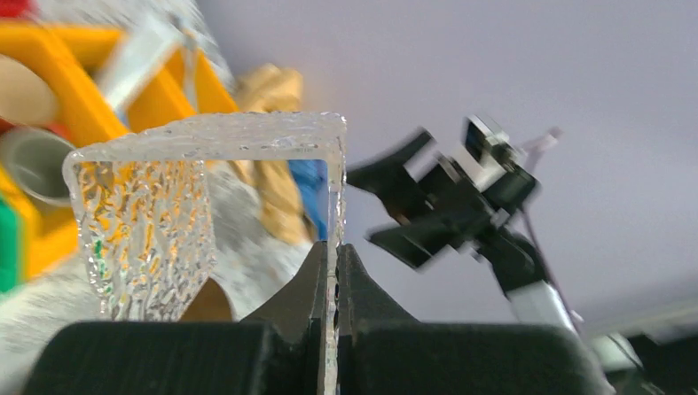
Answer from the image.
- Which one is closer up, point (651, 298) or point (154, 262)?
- Point (154, 262) is closer to the camera.
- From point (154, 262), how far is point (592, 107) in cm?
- ~78.5 centimeters
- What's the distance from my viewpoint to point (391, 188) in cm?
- Maybe 45.3 centimeters.
